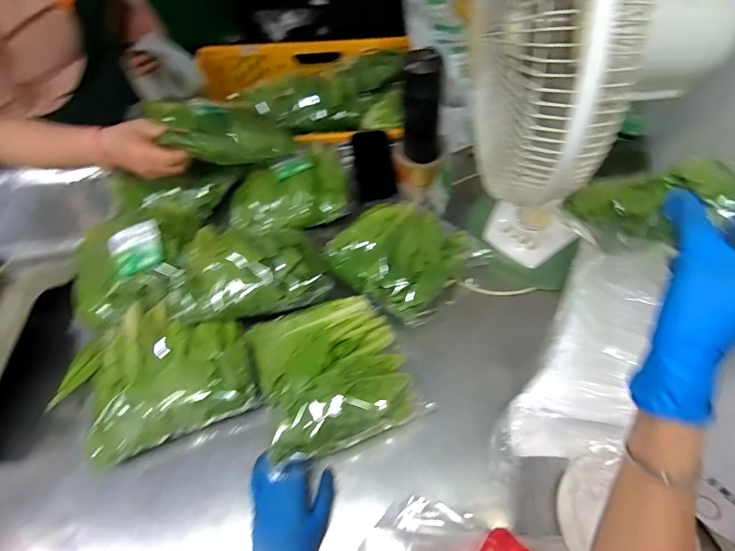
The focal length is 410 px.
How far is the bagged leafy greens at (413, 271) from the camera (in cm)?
60.2
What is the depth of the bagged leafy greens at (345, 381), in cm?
51.6
